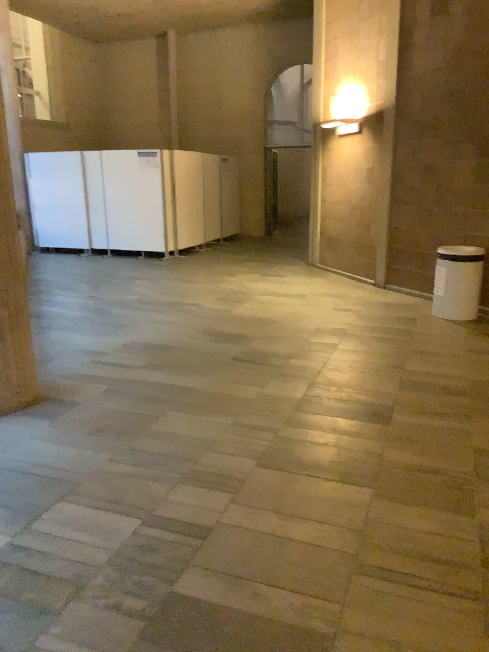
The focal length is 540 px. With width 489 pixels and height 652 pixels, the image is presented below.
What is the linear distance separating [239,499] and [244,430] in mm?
710

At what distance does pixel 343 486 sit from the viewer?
8.55ft

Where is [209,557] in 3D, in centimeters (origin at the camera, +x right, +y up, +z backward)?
(-14, -93, -212)

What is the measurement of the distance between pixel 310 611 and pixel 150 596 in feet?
1.86

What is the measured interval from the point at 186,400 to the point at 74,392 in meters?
0.80

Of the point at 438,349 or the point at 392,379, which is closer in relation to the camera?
the point at 392,379

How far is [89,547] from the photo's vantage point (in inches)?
86.0

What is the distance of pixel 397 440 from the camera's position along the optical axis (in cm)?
307

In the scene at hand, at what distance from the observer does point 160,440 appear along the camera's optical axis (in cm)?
308

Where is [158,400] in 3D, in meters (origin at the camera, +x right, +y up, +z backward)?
(-0.57, -0.54, -3.62)

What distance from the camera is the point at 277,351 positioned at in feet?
15.0

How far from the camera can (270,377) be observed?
403 centimetres

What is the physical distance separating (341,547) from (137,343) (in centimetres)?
299

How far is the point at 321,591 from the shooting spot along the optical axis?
195cm

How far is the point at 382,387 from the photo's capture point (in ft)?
12.6

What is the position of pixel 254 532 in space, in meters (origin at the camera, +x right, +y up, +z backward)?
(0.05, -0.90, -2.28)

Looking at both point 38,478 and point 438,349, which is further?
point 438,349

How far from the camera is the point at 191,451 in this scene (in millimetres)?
2965

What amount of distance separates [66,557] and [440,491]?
1.68 meters

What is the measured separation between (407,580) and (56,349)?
3494 millimetres

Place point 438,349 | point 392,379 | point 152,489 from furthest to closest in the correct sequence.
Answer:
point 438,349 > point 392,379 > point 152,489

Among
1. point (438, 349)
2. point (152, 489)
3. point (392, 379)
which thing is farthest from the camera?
point (438, 349)
